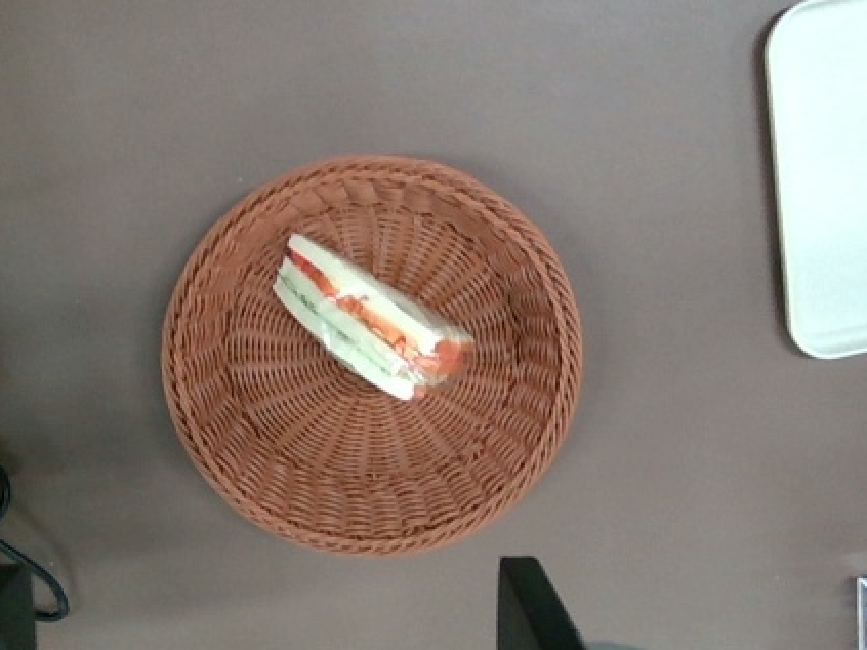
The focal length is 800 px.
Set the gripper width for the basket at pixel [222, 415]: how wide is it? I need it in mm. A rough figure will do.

Approximately 294 mm

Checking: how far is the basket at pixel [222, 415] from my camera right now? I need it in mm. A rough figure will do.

Approximately 594 mm

